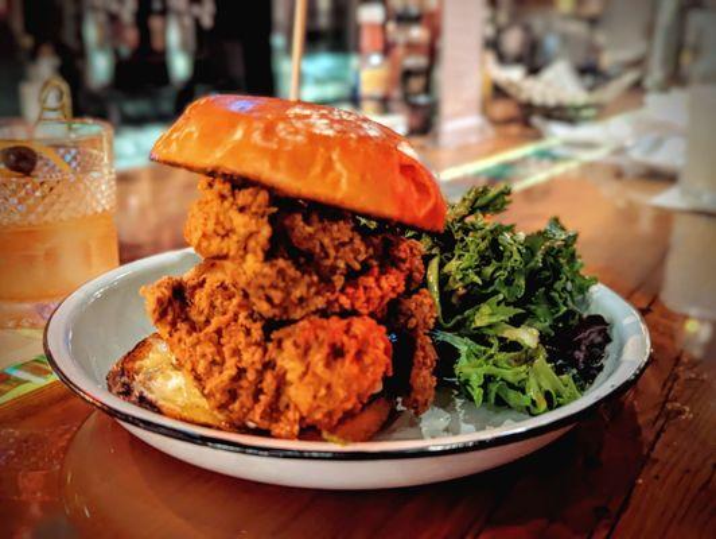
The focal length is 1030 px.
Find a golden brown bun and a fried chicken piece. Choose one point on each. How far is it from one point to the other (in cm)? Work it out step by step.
Golden brown bun: at (307, 155), depth ≈ 40.0 cm
Fried chicken piece: at (272, 371), depth ≈ 40.6 cm
Gap across the image ≈ 8.5 cm
Depth gap = 40.6 - 40.0 = 0.6 cm
Total distance = sqrt(gap across the image^2 + depth gap^2) = sqrt(8.5^2 + 0.6^2) = 8.5 cm
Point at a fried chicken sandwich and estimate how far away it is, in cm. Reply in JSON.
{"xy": [291, 276], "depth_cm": 40.5}
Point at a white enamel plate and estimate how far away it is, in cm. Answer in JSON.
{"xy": [303, 460], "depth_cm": 35.6}
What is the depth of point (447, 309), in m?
0.515
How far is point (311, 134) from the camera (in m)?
0.407
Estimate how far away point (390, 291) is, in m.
0.439
